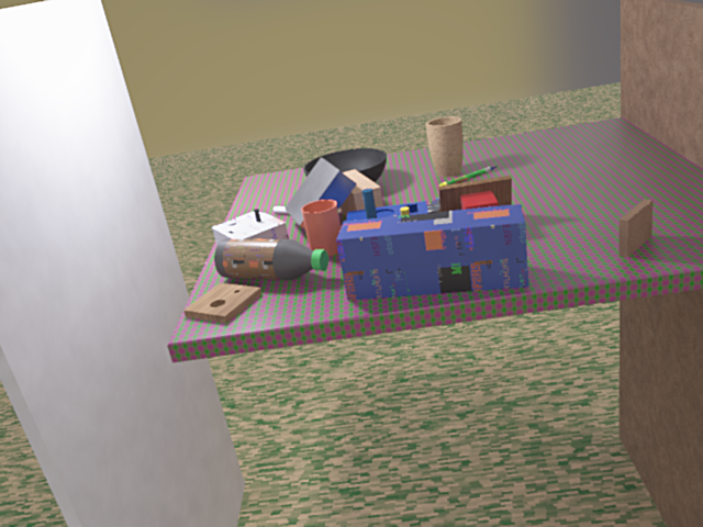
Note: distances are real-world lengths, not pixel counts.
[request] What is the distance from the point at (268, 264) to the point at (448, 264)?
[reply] roughly 0.265 meters
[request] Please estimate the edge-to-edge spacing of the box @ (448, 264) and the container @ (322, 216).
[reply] roughly 0.100 meters
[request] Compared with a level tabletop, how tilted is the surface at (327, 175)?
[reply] roughly 41 degrees
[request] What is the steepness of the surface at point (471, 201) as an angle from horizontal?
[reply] roughly 2 degrees
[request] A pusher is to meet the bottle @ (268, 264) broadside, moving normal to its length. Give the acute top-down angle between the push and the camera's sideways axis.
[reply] roughly 64 degrees
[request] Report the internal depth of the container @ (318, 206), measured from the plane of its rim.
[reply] roughly 0.068 meters
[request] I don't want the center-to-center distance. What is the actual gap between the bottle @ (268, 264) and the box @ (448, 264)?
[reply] roughly 0.041 meters
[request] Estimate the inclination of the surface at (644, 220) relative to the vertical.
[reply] roughly 0 degrees
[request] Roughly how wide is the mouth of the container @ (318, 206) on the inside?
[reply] roughly 0.052 meters
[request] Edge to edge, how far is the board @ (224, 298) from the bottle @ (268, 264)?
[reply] roughly 0.018 meters
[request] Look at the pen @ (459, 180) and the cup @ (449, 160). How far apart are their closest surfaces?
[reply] roughly 0.029 meters
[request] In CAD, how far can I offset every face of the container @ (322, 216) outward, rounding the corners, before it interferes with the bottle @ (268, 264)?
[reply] roughly 0.040 meters
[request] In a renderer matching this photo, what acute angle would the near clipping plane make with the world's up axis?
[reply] roughly 25 degrees
